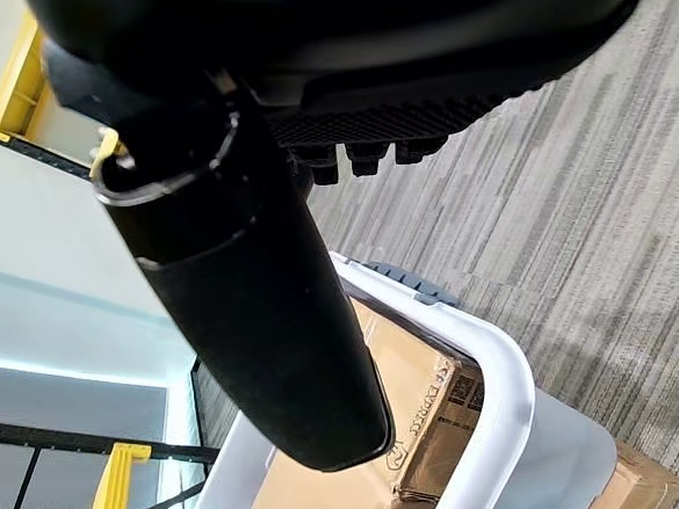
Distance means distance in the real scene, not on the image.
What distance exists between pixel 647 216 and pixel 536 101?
1.530 feet

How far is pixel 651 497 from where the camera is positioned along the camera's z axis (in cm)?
40.0

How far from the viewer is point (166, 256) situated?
6.2cm

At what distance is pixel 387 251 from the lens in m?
1.24

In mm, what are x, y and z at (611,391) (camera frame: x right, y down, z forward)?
(441, 223, 567)

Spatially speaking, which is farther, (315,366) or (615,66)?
(615,66)

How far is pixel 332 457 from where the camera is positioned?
9.6cm

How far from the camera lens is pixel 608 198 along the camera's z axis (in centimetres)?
70.0

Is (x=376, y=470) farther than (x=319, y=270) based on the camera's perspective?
Yes

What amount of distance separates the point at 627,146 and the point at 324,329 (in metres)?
0.88

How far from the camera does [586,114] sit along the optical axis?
817 millimetres

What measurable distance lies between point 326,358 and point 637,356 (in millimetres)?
692

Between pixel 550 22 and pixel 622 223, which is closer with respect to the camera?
pixel 550 22

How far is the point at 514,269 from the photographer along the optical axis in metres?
0.80

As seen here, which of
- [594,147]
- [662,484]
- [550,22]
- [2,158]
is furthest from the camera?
[2,158]

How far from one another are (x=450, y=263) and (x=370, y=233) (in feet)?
1.51

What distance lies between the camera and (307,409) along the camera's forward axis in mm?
85

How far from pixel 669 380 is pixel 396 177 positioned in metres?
1.03

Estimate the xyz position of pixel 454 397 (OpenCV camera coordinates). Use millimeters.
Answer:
(106, 132, 320)

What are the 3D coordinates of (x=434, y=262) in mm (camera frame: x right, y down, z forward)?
(274, 24, 1015)

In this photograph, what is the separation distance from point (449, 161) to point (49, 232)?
2100 mm

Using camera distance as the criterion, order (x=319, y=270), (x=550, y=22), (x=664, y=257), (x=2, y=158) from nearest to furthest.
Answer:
(x=550, y=22) → (x=319, y=270) → (x=664, y=257) → (x=2, y=158)

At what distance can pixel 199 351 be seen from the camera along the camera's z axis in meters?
0.07
